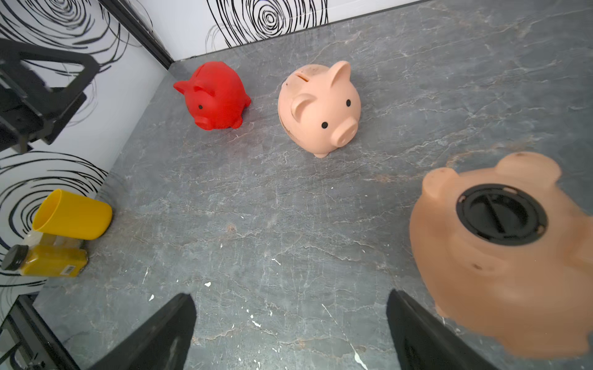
[request] gripper to the peach-tan piggy bank located at (318, 99): go left or go right?
[reply] right
[request] What is the remaining forward travel for the fingers to reach the peach-tan piggy bank located at (318, 99)? No need to be exact.
[reply] 0.19 m
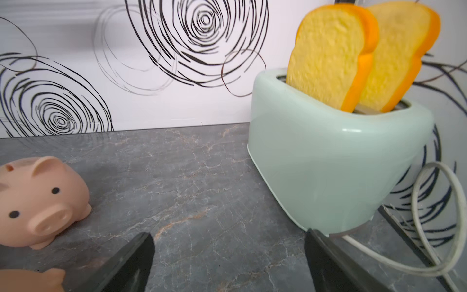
[request] gripper to the peach-tan piggy bank located at (44, 192): go left or go right?
[reply] left
[request] What is the remaining forward travel for the fingers to reach the peach-tan piggy bank located at (44, 192)? No need to be exact.
[reply] 0.09 m
